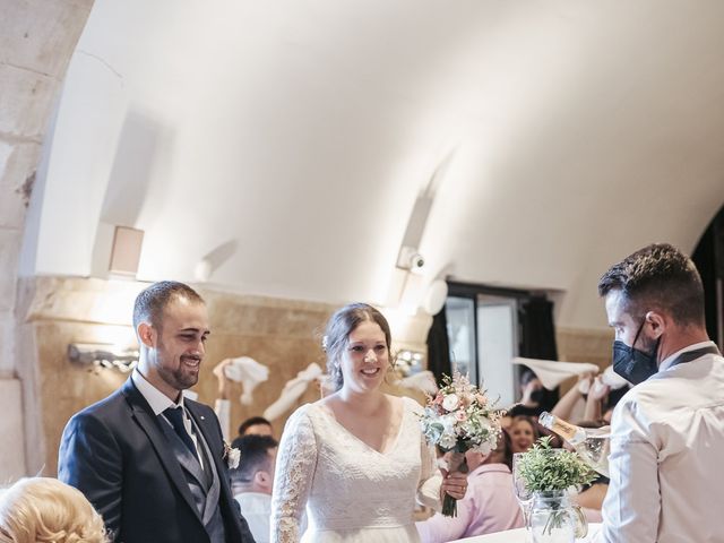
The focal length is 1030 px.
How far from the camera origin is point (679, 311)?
259 centimetres

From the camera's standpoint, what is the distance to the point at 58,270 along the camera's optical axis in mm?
5277

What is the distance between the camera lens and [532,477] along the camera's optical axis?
3.11 m

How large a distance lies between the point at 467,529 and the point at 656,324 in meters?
2.56

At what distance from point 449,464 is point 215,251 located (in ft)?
9.90

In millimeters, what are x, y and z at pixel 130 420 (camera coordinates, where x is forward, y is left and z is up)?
(2902, 654, -421)

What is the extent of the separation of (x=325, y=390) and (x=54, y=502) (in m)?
3.31

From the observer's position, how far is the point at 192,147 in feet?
18.8

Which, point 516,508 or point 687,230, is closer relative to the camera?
point 516,508

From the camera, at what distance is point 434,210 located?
24.6ft

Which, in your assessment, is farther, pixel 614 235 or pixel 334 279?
pixel 614 235

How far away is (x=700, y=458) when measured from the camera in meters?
2.45

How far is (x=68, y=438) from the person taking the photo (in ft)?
9.37

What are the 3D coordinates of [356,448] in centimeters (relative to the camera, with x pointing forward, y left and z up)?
(351, 2, -61)

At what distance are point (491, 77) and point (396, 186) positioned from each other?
98 centimetres

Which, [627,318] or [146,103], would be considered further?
[146,103]

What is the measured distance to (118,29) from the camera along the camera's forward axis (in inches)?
198

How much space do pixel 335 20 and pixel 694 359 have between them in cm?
379

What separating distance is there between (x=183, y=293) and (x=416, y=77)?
3.77 metres

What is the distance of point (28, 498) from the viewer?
81.0 inches

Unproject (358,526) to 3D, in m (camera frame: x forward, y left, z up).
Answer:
(3.47, 0.01, -0.86)

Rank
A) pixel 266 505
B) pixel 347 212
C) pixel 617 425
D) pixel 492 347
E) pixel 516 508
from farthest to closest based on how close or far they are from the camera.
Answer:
pixel 492 347 > pixel 347 212 > pixel 266 505 > pixel 516 508 > pixel 617 425

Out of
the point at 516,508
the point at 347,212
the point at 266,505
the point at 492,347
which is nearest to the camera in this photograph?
the point at 516,508
